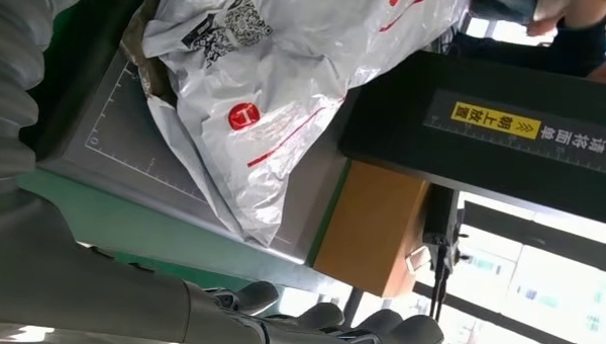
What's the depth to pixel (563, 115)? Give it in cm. 44.1 cm
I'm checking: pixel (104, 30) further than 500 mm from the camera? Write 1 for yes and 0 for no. 0
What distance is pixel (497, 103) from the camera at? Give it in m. 0.471 m
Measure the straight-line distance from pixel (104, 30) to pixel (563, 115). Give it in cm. 42.6 cm
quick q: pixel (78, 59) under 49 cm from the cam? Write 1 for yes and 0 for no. 1
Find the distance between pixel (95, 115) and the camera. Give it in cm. 24.7 cm
